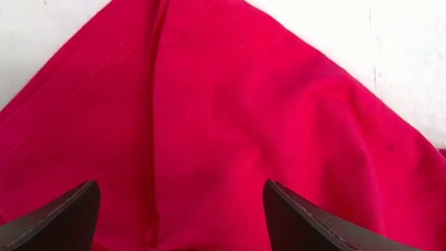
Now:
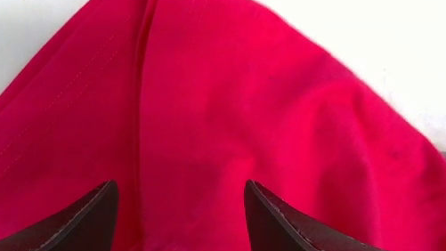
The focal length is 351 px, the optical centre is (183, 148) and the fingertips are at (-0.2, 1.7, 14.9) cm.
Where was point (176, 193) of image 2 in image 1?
[187, 181]
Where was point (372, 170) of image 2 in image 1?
[370, 161]
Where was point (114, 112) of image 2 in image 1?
[127, 107]
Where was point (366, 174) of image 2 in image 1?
[365, 164]
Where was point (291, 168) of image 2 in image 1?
[294, 160]
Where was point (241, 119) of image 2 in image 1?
[246, 114]
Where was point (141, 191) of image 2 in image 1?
[155, 178]
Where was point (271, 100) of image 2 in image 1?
[272, 96]
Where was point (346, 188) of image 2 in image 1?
[347, 177]
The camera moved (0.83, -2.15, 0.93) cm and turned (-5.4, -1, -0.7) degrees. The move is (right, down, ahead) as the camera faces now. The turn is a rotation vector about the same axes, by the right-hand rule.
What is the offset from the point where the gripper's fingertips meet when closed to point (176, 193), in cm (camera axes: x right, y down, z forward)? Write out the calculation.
In image 1: (187, 181)
Lens distortion: small
With the camera's turn undone = (187, 181) rotated by (5.4, 1, 0.7) degrees = (193, 148)
Shift in y = 148 - 193 = -45 px
Pixels from centre = 148 - 148 = 0 px
Depth = (focal length × move down - pixels from centre × move ahead) / shift = (351 × (-2.15) - 0 × 0.93) / (-45) = (-754.65 - 0) / (-45) = -754.65 / (-45) = 16.8 cm
Right of the camera = (x - centre x) × depth / focal length = (176 - 183) × 16.8 / 351 = -0.3 cm
Down from the camera = (y - centre y) × depth / focal length = (193 - 148) × 16.8 / 351 = 2.2 cm
Offset = (right, down, depth) - fingertips = (-0.3, 2.2, 16.8) - (-0.2, 1.7, 14.9) = (-0.1, 0.5, 1.9) cm
Between the fingers? maybe
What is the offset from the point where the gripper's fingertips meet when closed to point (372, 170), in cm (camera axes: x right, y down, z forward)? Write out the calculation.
In image 1: (370, 161)
Lens distortion: small
With the camera's turn undone = (370, 161) rotated by (5.4, 1, 0.7) degrees = (378, 130)
Shift in y = 130 - 170 = -40 px
Pixels from centre = 130 - 148 = -18 px
Depth = (focal length × move down - pixels from centre × move ahead) / shift = (351 × (-2.15) - (-18) × 0.93) / (-40) = (-754.65 - (-16.74)) / (-40) = -737.91 / (-40) = 18.4 cm
Right of the camera = (x - centre x) × depth / focal length = (372 - 183) × 18.4 / 351 = 9.9 cm
Down from the camera = (y - centre y) × depth / focal length = (170 - 148) × 18.4 / 351 = 1.2 cm
Offset = (right, down, depth) - fingertips = (9.9, 1.2, 18.4) - (-0.2, 1.7, 14.9) = (10.1, -0.5, 3.5) cm
Between the fingers? no
